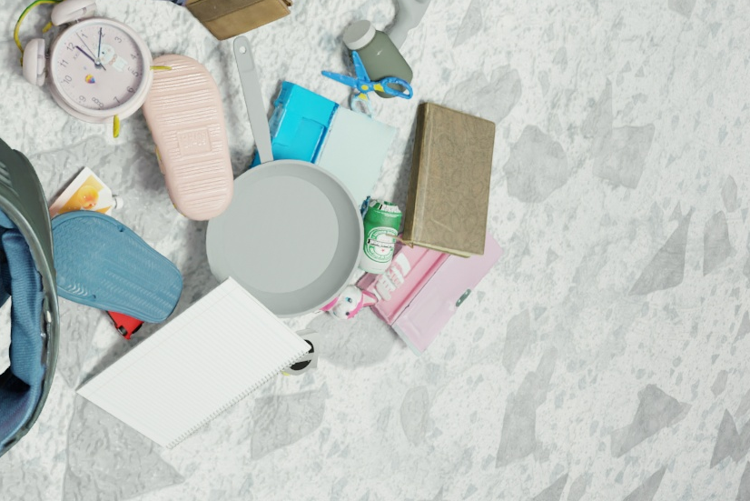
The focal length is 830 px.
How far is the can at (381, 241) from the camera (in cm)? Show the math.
Opposite edges: (385, 201), (373, 274)
Physical size across the view ≈ 10.7 cm
Size in pixels = √((385 - 373)² + (274 - 201)²) = 74 px
Depth = focal length · physical size / size in pixels = 830 · 10.7 / 74 = 120.0 cm
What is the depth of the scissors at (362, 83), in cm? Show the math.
Opposite edges: (321, 72), (413, 93)
Physical size across the view ≈ 12.7 cm
Size in pixels = √((413 - 321)² + (93 - 72)²) = 94 px
Depth = focal length · physical size / size in pixels = 830 · 12.7 / 94 = 112.1 cm
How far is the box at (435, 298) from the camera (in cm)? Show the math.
Opposite edges: (394, 332), (491, 235)
Physical size across the view ≈ 21.4 cm
Size in pixels = √((491 - 394)² + (332 - 235)²) = 137 px
Depth = focal length · physical size / size in pixels = 830 · 21.4 / 137 = 129.6 cm
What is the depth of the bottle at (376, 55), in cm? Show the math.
Opposite edges: (359, 19), (409, 83)
Physical size across the view ≈ 11.0 cm
Size in pixels = √((409 - 359)² + (83 - 19)²) = 81 px
Depth = focal length · physical size / size in pixels = 830 · 11.0 / 81 = 112.7 cm
